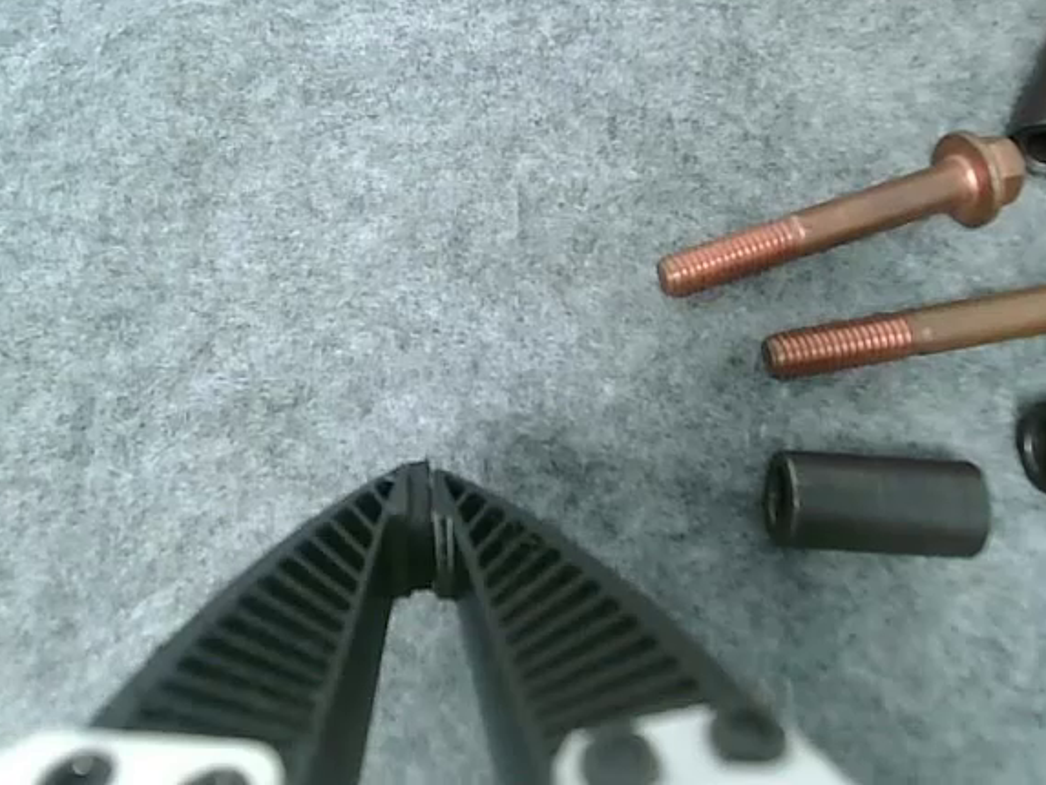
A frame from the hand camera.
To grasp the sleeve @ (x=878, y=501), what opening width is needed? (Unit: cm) 1.7 cm.
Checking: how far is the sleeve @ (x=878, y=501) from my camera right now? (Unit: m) 0.144 m.
